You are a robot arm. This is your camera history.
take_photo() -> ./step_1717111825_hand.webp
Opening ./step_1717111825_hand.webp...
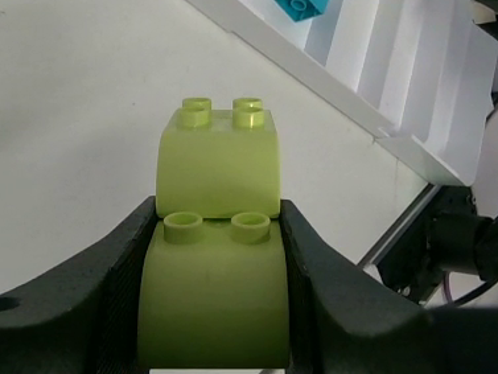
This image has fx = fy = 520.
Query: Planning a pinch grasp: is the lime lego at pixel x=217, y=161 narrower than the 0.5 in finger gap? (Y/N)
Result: N
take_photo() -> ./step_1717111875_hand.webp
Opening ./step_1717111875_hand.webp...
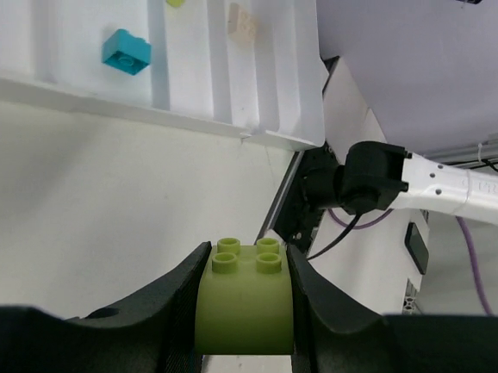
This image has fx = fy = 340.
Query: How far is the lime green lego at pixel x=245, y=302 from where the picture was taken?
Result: 4.2 in
